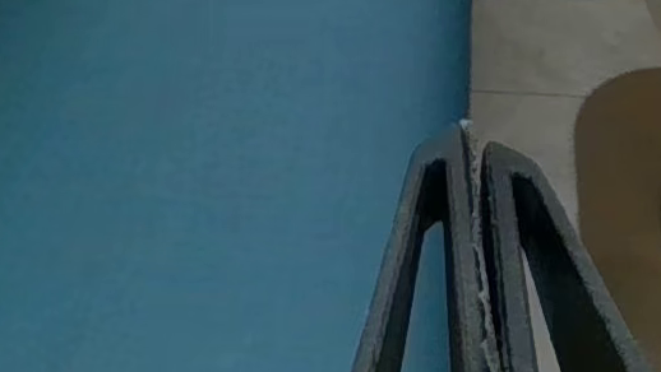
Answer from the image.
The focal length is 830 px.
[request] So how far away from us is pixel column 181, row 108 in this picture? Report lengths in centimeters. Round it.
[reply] approximately 79 cm
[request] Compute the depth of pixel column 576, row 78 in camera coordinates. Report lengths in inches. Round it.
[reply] approximately 57 in
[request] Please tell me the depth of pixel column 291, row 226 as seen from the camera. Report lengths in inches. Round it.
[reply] approximately 27 in
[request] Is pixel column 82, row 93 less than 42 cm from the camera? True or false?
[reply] false
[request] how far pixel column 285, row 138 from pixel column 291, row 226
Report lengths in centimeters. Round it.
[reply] approximately 10 cm
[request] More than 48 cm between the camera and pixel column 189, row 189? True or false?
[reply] true
